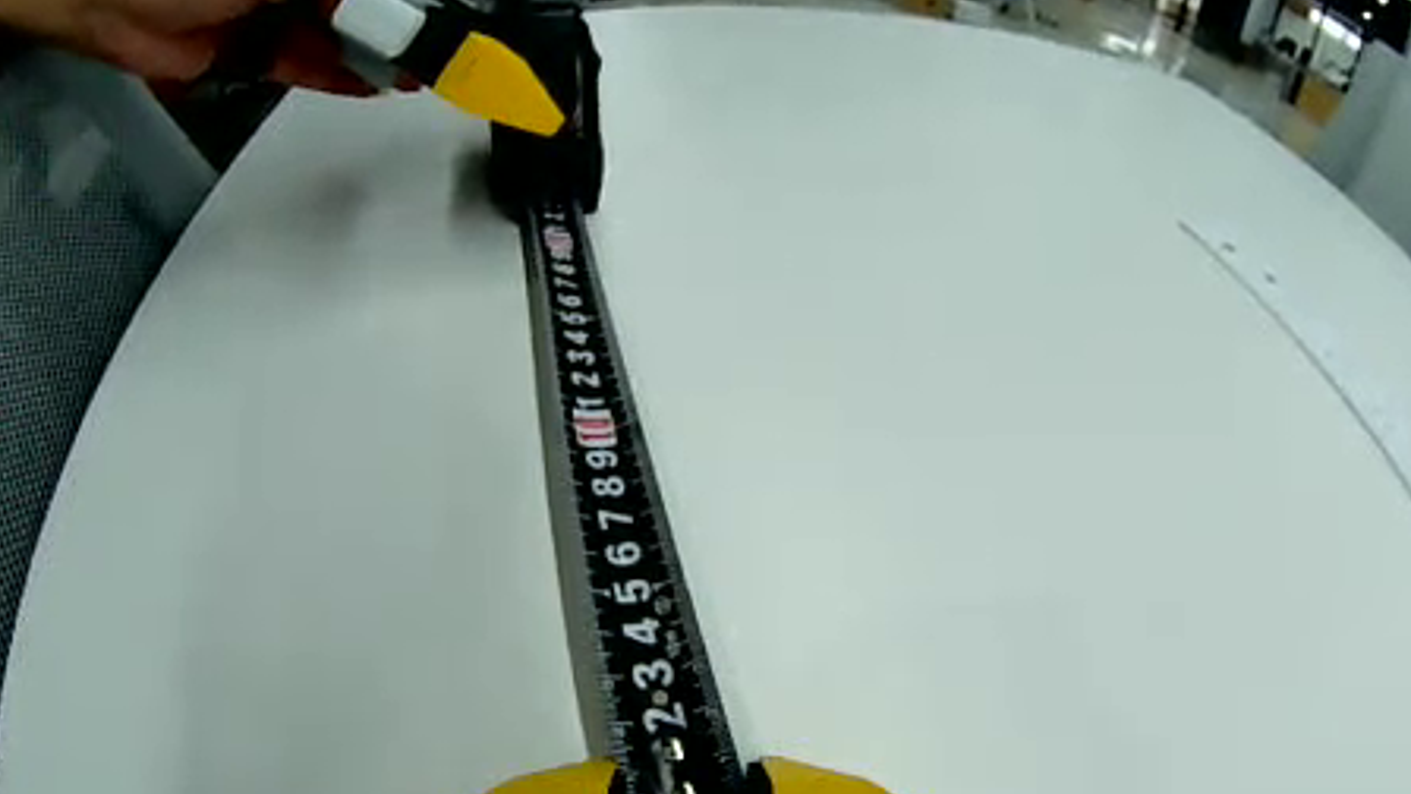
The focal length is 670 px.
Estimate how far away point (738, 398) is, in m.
0.20
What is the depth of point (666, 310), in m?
0.23
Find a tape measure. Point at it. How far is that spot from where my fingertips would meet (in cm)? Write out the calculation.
Where the fingertips would meet: pixel (713, 731), depth ≈ 12.5 cm
Tape measure: pixel (637, 650), depth ≈ 12.7 cm
Forward = object depth − fingertip depth = 12.7 − 12.5 = 0.2 cm
Right of the fingertips ≈ -1.5 cm
Down from the fingertips ≈ -1.7 cm
Straight-line distance = √(forward² + right² + down²) = √(0.2² + (-1.5)² + (-1.7)²) = 2.3 cm
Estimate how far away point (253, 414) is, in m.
0.19
